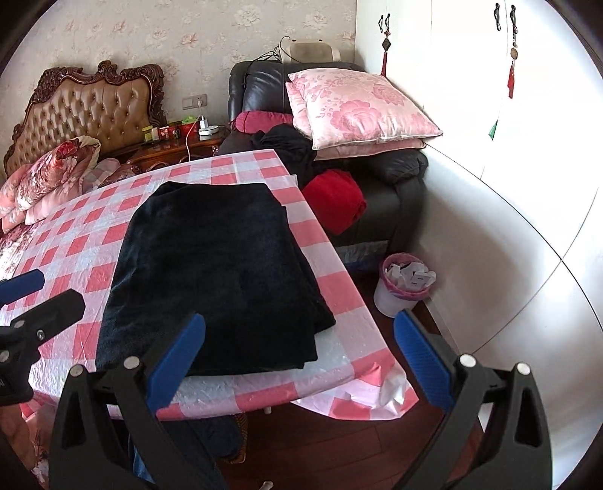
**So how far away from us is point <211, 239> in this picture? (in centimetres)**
26.6 cm

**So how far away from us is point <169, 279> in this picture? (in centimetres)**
22.3 cm

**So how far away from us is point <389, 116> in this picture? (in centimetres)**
73.0 cm

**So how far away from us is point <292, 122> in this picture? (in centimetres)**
99.6 cm

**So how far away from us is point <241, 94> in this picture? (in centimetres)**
109.1 cm

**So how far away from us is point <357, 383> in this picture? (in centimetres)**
22.8 cm

